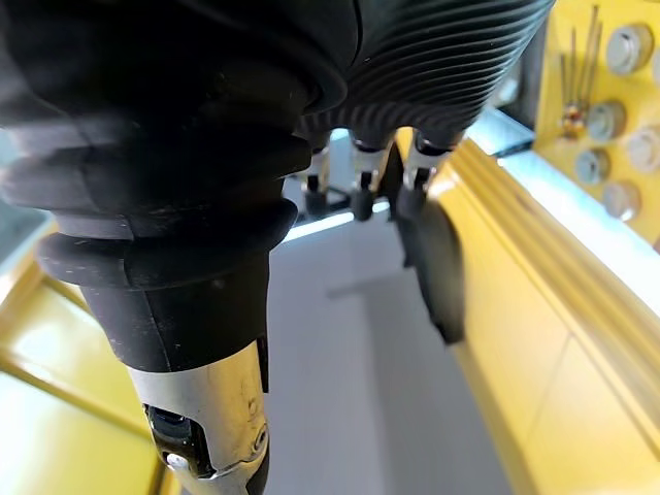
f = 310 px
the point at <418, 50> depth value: 3 in
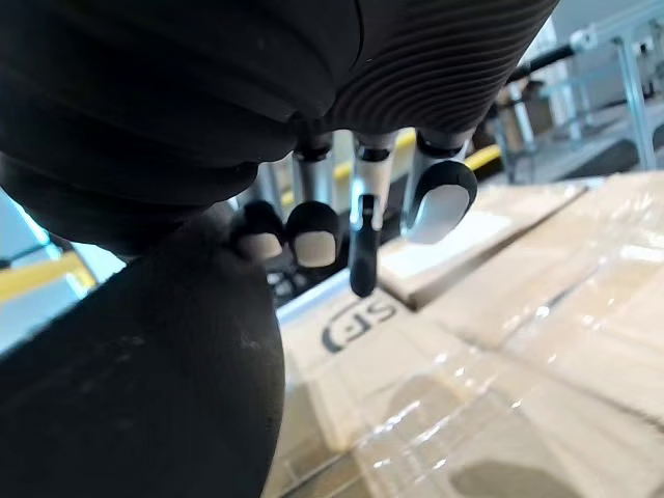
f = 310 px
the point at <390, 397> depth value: 7 in
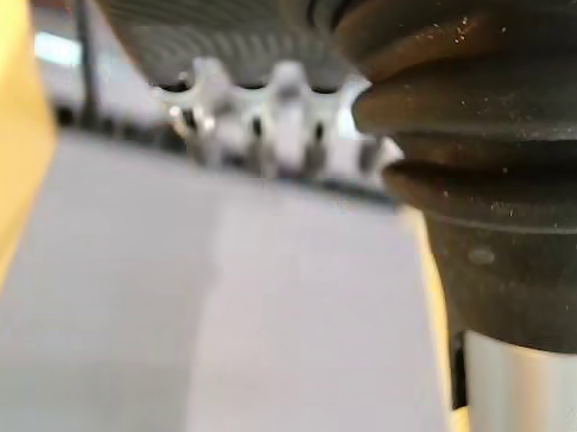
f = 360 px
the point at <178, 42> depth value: 4 in
